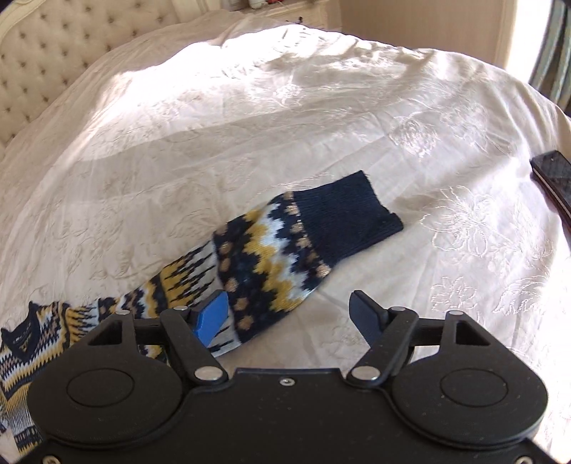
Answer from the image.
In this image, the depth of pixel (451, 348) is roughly 6.0 cm.
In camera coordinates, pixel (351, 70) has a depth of 39.0 cm.
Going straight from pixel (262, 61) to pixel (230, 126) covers 26.1 cm.
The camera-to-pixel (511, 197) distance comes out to 17.2 cm.
